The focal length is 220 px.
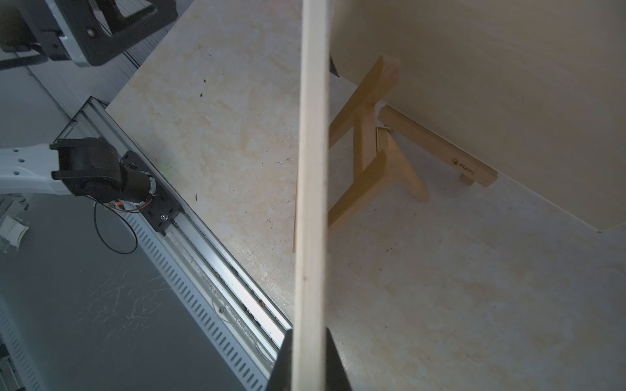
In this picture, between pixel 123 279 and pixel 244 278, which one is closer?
pixel 244 278

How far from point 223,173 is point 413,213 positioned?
37.2 cm

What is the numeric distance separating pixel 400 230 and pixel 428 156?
12.8cm

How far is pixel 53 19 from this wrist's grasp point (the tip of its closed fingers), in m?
0.267

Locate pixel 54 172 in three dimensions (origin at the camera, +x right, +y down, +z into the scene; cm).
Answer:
(-38.1, -5.0, 32.6)

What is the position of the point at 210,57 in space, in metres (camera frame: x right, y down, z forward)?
(-0.231, -0.327, 0.510)

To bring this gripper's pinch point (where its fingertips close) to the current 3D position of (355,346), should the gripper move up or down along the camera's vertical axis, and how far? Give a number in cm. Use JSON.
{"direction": "down", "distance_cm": 16.0}

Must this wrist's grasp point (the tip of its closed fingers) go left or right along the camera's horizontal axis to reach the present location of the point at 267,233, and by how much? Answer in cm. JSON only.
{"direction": "left", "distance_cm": 8.0}

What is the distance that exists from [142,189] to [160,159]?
0.086m

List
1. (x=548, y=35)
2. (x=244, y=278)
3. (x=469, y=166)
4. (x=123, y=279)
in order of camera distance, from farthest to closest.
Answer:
(x=123, y=279)
(x=244, y=278)
(x=469, y=166)
(x=548, y=35)

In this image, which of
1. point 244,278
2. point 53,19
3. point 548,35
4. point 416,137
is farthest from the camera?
point 244,278

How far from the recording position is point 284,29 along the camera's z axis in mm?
479

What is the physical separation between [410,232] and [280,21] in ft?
1.634

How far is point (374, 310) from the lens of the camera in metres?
0.358

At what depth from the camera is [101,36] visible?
172 millimetres

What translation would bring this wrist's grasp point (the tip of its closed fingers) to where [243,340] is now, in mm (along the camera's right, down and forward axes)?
(-118, 171, 298)

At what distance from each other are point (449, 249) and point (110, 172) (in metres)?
0.566

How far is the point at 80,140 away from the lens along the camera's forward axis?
350mm

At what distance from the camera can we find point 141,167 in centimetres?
49.2

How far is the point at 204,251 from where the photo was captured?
43.8 centimetres

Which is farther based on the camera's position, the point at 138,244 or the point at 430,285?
the point at 138,244

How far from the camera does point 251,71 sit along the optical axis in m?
0.480

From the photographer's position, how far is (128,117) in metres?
0.531

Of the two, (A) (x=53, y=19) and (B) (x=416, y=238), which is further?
(B) (x=416, y=238)

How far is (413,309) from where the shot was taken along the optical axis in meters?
0.347

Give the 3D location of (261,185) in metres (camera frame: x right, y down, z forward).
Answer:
(-0.093, -0.041, 0.433)

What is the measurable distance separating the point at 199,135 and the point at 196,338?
0.385m
